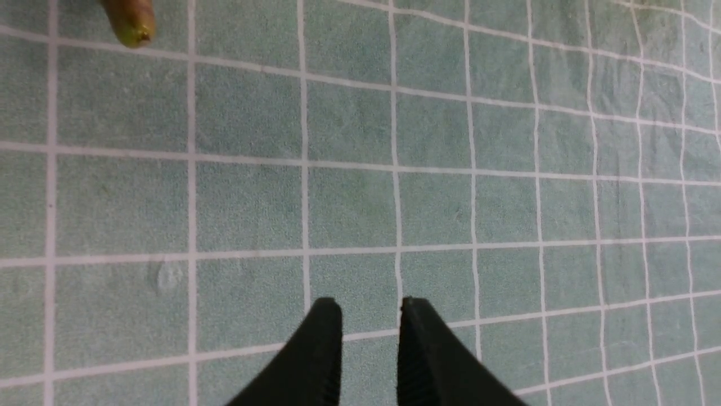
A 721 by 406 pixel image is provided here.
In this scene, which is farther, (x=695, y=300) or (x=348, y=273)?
(x=695, y=300)

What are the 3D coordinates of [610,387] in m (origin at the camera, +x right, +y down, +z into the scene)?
(0.149, 0.107, 0.307)

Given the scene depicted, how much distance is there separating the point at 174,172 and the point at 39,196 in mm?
45

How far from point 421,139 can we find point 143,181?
13.0 cm

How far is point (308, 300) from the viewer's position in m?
0.219

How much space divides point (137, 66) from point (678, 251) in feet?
1.146

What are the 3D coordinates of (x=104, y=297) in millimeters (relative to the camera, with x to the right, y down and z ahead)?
(-92, 31, 182)

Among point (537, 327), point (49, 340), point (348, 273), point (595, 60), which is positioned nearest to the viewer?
point (49, 340)

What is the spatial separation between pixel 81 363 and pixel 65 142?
0.078 m

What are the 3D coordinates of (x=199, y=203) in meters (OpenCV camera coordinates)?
(-0.064, -0.002, 0.200)

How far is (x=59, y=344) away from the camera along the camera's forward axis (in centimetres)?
17.5

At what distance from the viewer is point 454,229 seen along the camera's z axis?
0.259 meters

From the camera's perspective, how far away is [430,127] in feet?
0.843

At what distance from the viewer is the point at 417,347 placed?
9.3 cm

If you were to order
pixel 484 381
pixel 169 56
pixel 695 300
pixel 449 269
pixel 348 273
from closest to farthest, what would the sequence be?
pixel 484 381, pixel 169 56, pixel 348 273, pixel 449 269, pixel 695 300

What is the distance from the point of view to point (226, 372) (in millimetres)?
200

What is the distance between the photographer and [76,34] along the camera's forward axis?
0.185 metres

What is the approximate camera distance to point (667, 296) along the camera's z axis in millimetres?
340

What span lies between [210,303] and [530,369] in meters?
0.176

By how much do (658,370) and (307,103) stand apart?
0.283 m

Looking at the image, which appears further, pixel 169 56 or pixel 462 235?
pixel 462 235

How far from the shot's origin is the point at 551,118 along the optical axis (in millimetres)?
299

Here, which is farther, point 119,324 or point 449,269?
point 449,269
